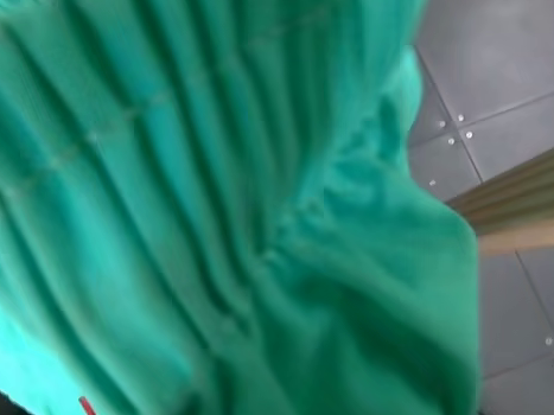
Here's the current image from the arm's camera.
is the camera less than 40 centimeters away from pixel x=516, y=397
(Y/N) N
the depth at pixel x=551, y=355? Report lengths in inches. From the viewpoint of this photo, pixel x=551, y=355 is 39.2 inches away.
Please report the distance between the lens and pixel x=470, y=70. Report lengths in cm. Pixel x=470, y=70 lies at roughly 101.7 centimeters from the camera.
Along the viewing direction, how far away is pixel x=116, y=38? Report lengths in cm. The camera sees pixel x=116, y=38 at a depth of 8.0 centimeters.
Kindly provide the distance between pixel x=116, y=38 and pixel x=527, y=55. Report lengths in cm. From pixel x=116, y=38 to pixel x=527, y=55 it is 114.3 centimeters.
